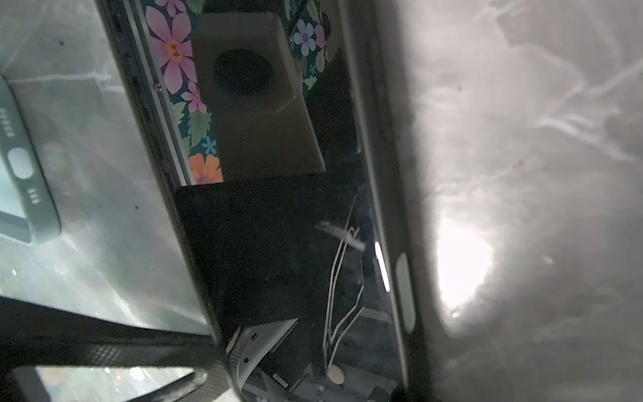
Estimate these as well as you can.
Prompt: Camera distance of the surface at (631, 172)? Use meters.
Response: 0.051 m from the camera.

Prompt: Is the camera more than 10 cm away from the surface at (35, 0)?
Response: yep

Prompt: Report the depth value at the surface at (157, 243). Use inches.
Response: 6.2 in or so.

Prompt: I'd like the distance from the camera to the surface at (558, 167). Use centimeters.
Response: 5.8 cm.

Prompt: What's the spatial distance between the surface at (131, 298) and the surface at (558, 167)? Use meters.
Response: 0.184 m or so.

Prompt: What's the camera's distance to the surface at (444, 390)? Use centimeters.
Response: About 9.0 cm from the camera.

